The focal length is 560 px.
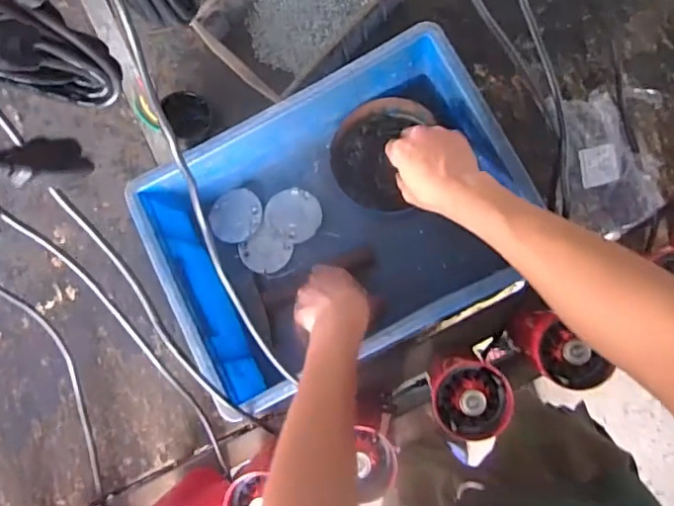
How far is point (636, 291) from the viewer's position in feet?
1.31

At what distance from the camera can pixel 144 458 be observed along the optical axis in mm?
771

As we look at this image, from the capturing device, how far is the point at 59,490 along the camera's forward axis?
0.78 metres

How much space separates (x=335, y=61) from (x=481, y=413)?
48.4 centimetres

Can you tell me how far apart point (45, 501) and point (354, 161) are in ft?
2.11

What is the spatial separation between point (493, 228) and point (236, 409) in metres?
0.32

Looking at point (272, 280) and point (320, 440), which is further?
point (272, 280)

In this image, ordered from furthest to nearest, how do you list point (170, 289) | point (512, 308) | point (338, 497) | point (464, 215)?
point (512, 308) > point (170, 289) > point (464, 215) > point (338, 497)

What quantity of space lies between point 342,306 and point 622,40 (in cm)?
51.4

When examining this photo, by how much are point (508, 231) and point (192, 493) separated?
1.562ft

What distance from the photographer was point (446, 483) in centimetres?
69.5

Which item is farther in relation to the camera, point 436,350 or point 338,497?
point 436,350

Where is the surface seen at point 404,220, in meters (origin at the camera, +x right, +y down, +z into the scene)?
(0.088, -0.042, 0.727)

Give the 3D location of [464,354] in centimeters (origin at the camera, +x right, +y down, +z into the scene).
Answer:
(16.3, 12.9, 70.6)

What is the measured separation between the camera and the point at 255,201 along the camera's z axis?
2.464 feet

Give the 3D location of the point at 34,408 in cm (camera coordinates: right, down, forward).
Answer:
(-43.4, 22.3, 79.7)

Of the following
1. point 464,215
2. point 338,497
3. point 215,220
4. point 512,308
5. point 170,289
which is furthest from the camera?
point 215,220

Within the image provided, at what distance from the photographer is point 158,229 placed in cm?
64.8

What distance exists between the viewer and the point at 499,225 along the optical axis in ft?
1.65

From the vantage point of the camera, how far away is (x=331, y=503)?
0.43 metres

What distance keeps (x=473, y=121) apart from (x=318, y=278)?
251 mm

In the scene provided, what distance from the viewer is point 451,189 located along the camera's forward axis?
1.806 feet

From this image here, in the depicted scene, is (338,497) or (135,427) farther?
(135,427)
